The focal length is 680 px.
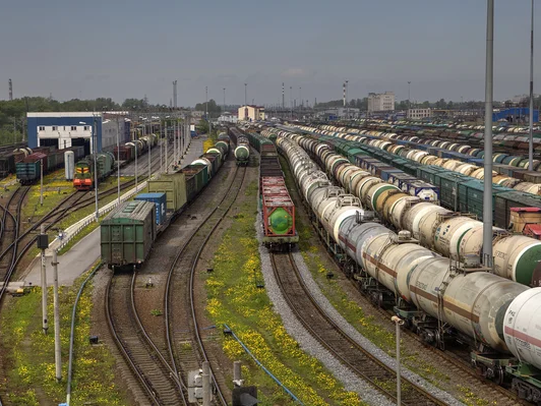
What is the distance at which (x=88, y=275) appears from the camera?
38.7m

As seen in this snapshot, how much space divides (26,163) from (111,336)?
56863mm

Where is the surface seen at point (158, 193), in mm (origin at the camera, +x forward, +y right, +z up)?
(50288, -8289, 675)

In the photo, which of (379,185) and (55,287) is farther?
(379,185)

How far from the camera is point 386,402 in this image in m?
21.1

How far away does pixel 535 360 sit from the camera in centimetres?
1868

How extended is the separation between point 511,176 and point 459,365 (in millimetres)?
33776

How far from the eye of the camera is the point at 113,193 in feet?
243

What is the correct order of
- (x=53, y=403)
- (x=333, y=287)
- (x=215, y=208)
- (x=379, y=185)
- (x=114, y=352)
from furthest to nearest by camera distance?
(x=215, y=208), (x=379, y=185), (x=333, y=287), (x=114, y=352), (x=53, y=403)

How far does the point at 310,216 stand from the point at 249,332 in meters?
26.5

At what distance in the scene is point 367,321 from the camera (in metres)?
30.1

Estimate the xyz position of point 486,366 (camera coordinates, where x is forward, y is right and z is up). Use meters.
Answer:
(22.15, 7.01, -5.31)

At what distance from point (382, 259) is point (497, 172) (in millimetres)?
32376

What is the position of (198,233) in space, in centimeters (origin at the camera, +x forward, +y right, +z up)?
(5083, -534, -227)

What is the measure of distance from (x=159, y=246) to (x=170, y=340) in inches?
754

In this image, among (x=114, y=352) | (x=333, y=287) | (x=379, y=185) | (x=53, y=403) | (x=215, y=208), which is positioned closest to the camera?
(x=53, y=403)

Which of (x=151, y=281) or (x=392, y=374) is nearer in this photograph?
(x=392, y=374)

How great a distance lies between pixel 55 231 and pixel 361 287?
90.9ft

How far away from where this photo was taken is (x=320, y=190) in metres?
47.8

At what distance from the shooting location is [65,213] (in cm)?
6126

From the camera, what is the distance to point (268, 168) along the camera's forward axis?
70.1 meters

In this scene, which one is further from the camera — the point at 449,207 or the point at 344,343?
the point at 449,207

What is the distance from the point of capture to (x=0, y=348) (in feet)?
88.9
